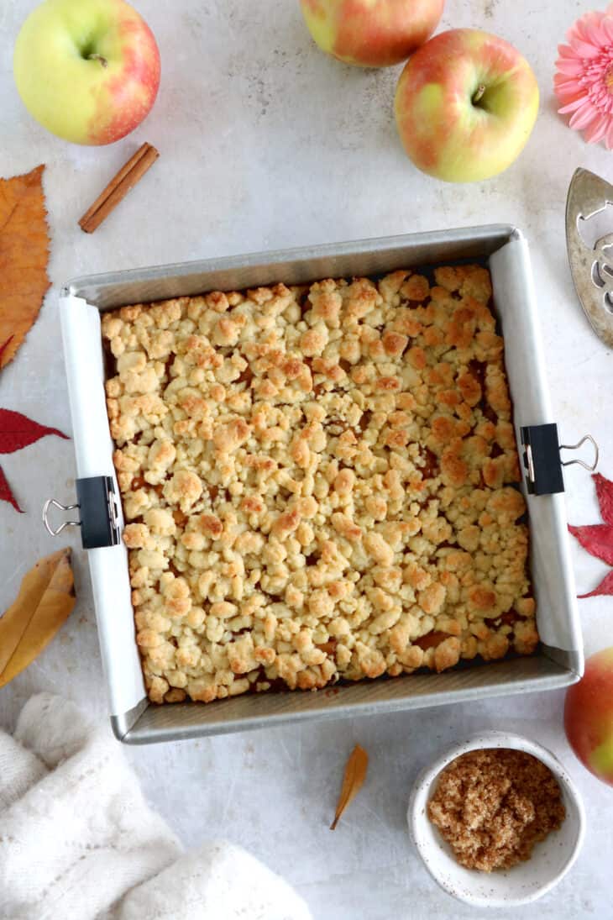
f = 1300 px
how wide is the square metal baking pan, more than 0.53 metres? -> no
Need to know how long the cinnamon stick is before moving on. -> 0.06 metres
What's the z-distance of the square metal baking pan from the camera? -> 0.62 metres
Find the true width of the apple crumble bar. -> 0.20 metres
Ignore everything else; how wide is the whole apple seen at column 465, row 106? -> 0.07 metres
